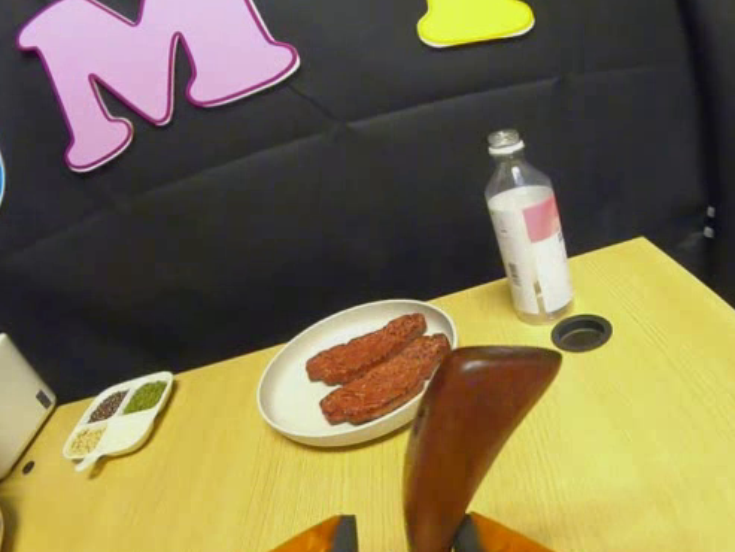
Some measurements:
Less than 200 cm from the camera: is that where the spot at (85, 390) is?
Yes.

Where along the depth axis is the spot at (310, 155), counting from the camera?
60.9 cm.

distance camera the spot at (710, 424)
24.5 cm.

